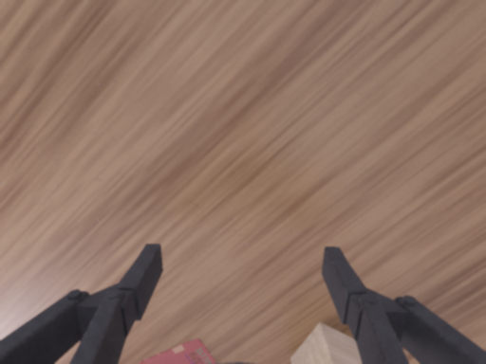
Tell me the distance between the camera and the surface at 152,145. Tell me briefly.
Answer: 16.6 cm.
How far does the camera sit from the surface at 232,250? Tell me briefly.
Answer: Around 18.4 cm.
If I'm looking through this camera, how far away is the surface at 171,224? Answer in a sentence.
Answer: The depth is 18.0 cm.
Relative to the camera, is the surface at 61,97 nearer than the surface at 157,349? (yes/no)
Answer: Yes
